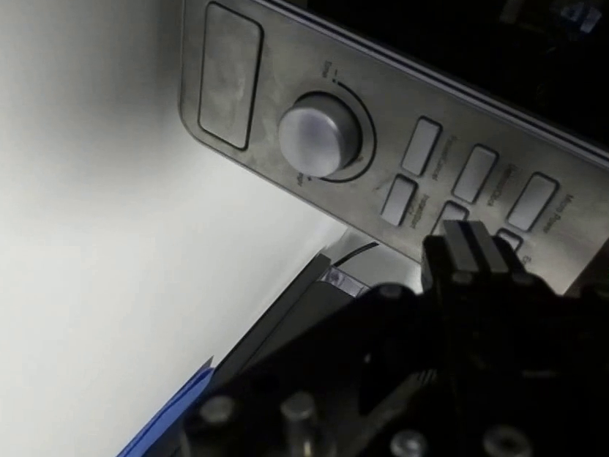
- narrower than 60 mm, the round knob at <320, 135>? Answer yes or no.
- yes
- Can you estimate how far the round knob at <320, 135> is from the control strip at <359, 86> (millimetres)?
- about 22 mm
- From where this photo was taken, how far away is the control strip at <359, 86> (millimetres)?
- about 187 mm
